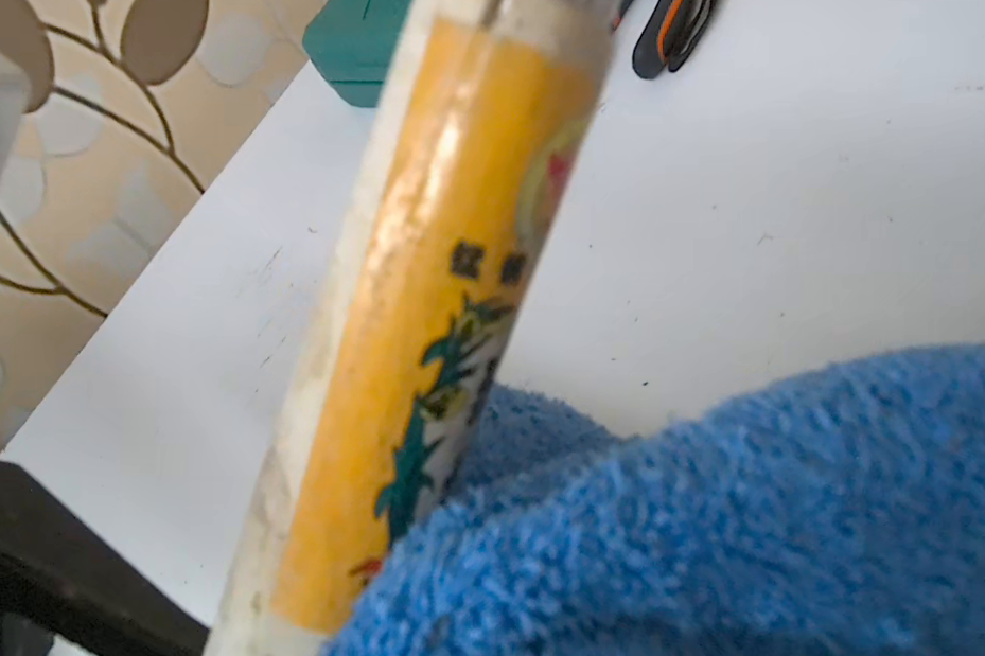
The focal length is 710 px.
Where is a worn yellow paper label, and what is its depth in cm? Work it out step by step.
Pixel: (503, 105)
Opposite edges: (315, 630), (521, 43)
Size in pixels = √((521 - 315)² + (630 - 43)²) = 622 px
Physical size ≈ 6.5 cm
Depth = focal length · physical size / size in pixels = 710 · 6.5 / 622 = 7.4 cm
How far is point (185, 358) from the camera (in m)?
0.47
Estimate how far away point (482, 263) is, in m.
0.07
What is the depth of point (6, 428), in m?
0.62
